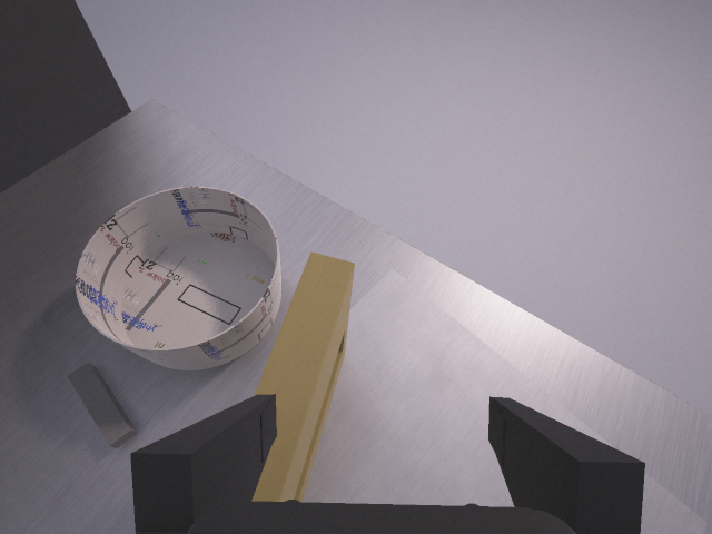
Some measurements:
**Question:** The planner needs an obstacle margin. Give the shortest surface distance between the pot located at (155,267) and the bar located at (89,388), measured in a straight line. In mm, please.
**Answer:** 30 mm.

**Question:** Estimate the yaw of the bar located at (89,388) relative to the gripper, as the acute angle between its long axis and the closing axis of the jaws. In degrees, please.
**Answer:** 45°.

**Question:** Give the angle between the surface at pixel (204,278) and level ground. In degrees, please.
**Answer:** 0°.

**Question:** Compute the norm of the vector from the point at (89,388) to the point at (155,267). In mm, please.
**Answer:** 117 mm.

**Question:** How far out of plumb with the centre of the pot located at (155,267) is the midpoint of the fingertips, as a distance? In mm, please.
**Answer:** 199 mm.

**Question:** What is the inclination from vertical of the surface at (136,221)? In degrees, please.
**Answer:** 4°.

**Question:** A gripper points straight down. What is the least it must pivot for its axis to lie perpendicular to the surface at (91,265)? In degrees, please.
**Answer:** 87°.

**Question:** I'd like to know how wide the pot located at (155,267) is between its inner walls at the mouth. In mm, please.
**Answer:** 149 mm.

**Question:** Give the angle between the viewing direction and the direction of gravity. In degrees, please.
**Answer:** 31°.

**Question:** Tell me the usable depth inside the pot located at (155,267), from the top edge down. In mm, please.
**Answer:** 62 mm.

